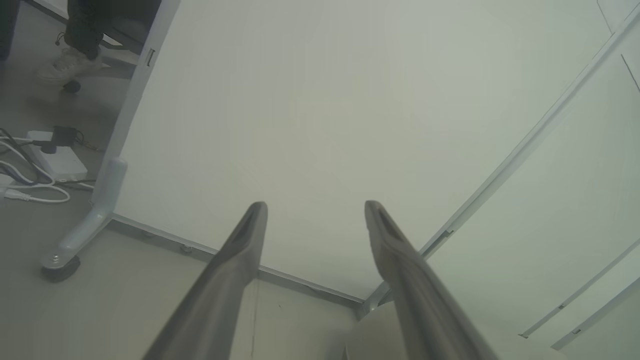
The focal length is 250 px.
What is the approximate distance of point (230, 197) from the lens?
675 millimetres

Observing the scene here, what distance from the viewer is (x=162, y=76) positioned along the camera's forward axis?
1.680ft

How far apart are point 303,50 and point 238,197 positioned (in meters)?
0.41

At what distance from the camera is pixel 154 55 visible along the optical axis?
491mm

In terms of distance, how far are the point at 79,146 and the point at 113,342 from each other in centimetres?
78.8

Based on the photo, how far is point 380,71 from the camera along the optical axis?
1.944 ft

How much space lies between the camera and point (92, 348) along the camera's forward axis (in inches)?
17.72

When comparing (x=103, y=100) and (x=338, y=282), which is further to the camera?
(x=103, y=100)

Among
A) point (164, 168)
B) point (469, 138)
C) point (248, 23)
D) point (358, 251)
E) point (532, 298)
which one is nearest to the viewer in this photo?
point (248, 23)

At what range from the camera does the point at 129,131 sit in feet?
1.81

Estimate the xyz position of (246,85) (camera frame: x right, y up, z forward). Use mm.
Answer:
(-169, 240, 552)

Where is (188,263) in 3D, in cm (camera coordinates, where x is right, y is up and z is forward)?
(-40.9, -22.6, 74.7)

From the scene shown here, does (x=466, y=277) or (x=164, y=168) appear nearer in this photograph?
(x=164, y=168)

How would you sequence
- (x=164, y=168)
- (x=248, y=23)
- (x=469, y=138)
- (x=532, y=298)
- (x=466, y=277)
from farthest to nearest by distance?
(x=532, y=298), (x=466, y=277), (x=469, y=138), (x=164, y=168), (x=248, y=23)

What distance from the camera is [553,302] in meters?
1.26

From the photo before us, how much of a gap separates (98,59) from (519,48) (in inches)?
65.90

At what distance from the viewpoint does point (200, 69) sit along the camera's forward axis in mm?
521

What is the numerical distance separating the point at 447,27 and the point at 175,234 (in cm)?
90.2

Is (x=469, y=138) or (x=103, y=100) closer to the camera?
(x=469, y=138)

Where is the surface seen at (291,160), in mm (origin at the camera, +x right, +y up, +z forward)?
(-78, 83, 657)

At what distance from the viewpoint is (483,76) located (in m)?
0.64

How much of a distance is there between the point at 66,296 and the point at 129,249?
19.0 cm

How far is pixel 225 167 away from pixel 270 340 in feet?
1.66
